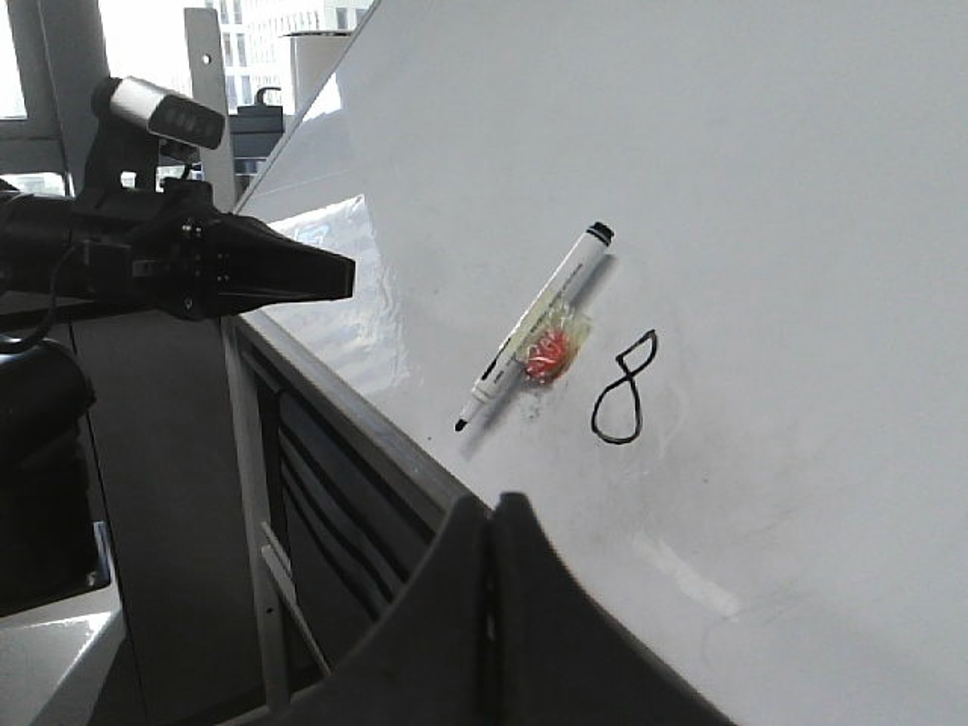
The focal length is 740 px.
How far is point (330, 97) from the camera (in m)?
0.874
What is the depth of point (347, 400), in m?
0.543
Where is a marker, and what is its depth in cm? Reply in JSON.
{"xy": [572, 273], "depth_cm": 41.4}
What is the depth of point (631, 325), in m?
0.383
